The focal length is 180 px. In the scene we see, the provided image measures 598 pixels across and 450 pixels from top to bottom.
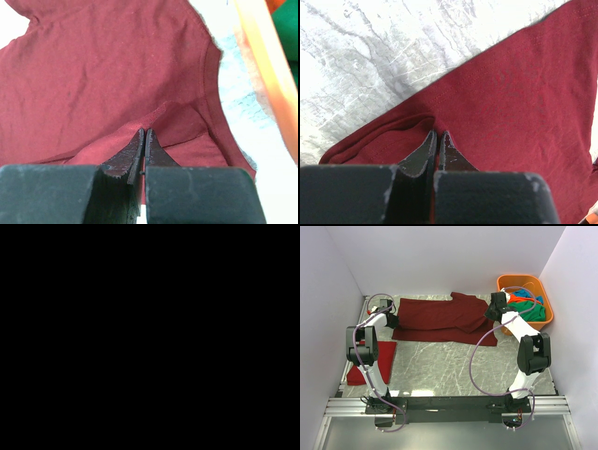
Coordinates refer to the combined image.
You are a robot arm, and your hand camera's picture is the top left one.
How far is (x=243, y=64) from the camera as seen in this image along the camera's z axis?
22.5 cm

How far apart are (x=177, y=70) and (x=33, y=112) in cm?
28.7

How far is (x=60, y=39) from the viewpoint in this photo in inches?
12.05

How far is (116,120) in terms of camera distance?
0.958 feet

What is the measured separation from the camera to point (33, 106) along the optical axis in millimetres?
345

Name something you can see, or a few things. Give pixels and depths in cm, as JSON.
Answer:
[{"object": "maroon cloth", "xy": [93, 65], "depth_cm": 29.3}]

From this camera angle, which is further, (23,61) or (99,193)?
(23,61)

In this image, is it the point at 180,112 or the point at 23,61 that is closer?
the point at 180,112

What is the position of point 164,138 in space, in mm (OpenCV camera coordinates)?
(16, 38, 258)

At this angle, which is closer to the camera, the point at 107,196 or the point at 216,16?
the point at 107,196

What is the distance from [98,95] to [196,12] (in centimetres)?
18.6

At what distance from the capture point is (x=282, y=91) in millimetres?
78

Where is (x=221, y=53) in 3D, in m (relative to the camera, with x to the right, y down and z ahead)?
(0.087, -0.073, 0.232)

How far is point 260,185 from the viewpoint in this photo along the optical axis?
237 millimetres

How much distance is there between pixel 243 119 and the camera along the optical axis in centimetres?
23.3

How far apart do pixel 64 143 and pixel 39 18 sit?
22.5cm

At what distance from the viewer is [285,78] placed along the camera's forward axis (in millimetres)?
77

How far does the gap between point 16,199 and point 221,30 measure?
0.254 metres
